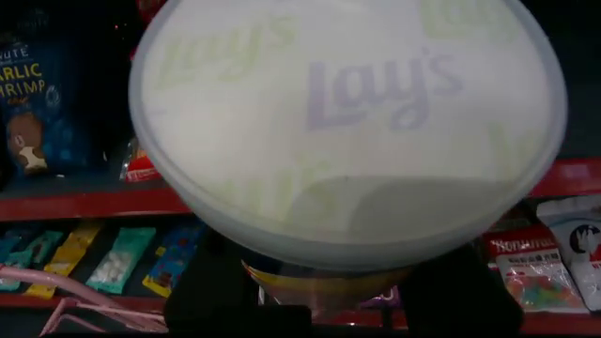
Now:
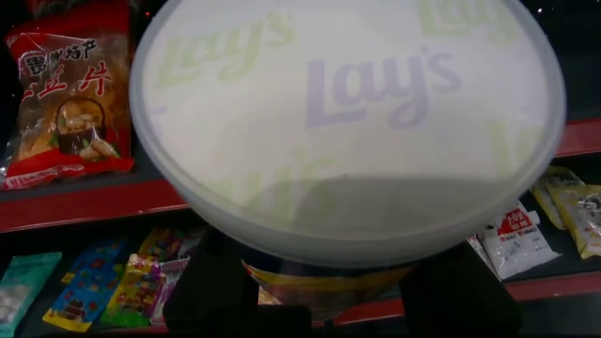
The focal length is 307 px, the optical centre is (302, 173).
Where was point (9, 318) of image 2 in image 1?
[118, 278]
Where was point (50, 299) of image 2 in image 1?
[147, 266]
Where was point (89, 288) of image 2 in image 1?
[176, 262]
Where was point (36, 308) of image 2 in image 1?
[137, 272]
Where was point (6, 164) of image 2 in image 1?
[127, 161]
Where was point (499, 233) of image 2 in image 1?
[591, 259]
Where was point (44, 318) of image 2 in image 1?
[143, 283]
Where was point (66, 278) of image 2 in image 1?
[159, 251]
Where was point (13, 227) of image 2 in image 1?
[131, 212]
